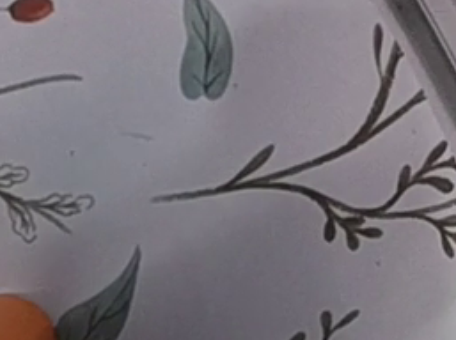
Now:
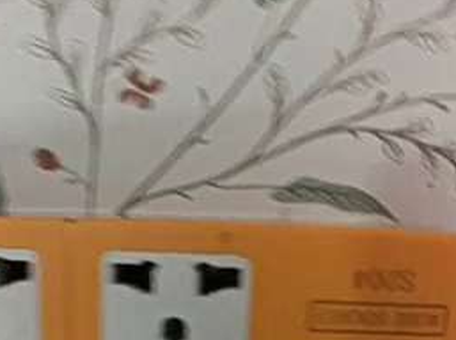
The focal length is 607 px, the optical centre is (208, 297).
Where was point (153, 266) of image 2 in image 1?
out of view
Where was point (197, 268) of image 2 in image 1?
out of view
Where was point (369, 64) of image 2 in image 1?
out of view
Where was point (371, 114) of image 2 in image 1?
out of view
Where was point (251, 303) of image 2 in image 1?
out of view
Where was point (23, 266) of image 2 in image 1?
out of view
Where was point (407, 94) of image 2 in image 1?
out of view
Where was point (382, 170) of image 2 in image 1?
out of view
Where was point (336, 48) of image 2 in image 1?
out of view
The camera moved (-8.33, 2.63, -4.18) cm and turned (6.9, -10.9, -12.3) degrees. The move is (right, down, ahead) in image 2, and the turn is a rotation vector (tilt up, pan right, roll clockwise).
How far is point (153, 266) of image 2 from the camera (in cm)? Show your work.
In image 1: out of view, so can't triangulate
Estimated depth ~ 13.8 cm
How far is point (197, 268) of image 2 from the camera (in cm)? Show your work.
In image 1: out of view, so can't triangulate
Estimated depth ~ 13.7 cm
